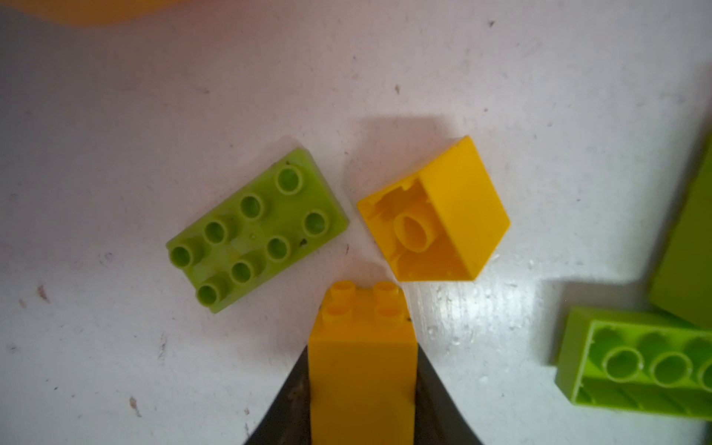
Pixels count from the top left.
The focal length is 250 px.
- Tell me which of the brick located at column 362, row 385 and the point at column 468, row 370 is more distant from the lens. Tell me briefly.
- It would be the point at column 468, row 370.
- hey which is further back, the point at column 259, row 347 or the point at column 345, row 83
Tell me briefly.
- Probably the point at column 259, row 347.
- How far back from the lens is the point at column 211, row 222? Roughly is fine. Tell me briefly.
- About 89 millimetres from the camera.
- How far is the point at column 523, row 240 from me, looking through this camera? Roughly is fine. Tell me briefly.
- 94 millimetres, roughly.
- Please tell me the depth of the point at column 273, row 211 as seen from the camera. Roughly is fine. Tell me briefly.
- The camera is 89 millimetres from the point at column 273, row 211.
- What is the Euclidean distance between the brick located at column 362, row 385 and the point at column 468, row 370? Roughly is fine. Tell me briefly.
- 60 millimetres or so.
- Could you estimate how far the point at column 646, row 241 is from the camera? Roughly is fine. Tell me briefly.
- Roughly 91 millimetres.
